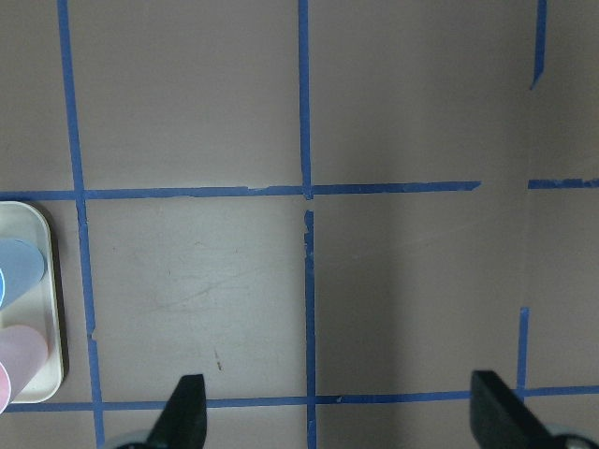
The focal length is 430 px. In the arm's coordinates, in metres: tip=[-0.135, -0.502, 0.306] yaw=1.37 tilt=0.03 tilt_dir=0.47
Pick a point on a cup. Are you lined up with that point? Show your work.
Cup: pixel (23, 346)
Going straight down, the gripper lands at: (307, 241)
Gap right in the image ≈ -0.291 m
Gap up in the image ≈ -0.099 m
Image right, in the arm's axes = (cos(yaw), sin(yaw)) = (cos(1.37), sin(1.37)) = (0.199, 0.980)
Image up, in the arm's axes = (-sin(yaw), cos(yaw)) = (-0.980, 0.199)
Move = gap right × image right + gap up × image up = -0.291 × (0.199, 0.980) + (-0.099) × (-0.980, 0.199) = (0.039, -0.305) m
Goal = tip + move = (-0.135, -0.502) + (0.039, -0.305) = (-0.096, -0.807) m
Distance to move = √(0.039² + (-0.305)²) = 0.307 m
Lined up (within 0.02 m)? 0.307 ≥ 0.02, so no
